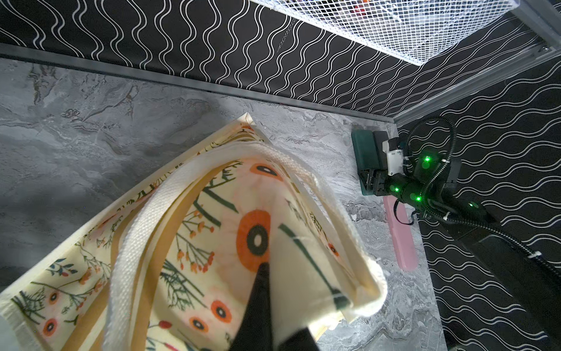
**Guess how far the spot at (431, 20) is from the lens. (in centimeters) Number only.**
23.6

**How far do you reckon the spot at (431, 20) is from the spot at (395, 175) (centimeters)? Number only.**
38.6

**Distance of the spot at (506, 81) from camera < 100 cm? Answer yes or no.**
Yes

